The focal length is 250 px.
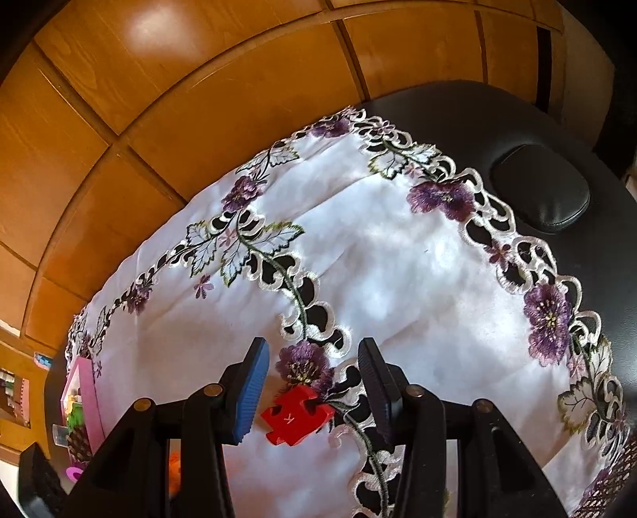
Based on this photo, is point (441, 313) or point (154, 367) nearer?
point (441, 313)

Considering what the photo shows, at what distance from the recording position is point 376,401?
0.277 ft

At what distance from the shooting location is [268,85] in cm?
28.6

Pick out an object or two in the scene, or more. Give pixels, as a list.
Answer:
- pink box (85,399)
- cushion (542,195)

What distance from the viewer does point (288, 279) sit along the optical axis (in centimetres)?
20.9

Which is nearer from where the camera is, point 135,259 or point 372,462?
point 372,462

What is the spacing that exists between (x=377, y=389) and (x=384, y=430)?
0.059ft

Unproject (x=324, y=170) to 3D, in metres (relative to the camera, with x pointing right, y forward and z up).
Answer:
(0.012, 0.253, 0.120)

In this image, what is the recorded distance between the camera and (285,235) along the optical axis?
231 mm

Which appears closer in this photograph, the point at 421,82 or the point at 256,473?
the point at 256,473

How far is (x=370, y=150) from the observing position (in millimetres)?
244

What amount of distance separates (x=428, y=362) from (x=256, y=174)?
0.953ft

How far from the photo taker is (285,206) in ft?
0.82

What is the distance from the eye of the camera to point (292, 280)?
0.679ft

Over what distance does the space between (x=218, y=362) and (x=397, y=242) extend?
18.3cm

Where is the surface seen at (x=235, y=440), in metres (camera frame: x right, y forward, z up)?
(-0.025, 0.063, -0.051)

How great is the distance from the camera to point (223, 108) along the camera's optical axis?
291 mm

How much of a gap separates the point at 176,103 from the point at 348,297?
36.5cm
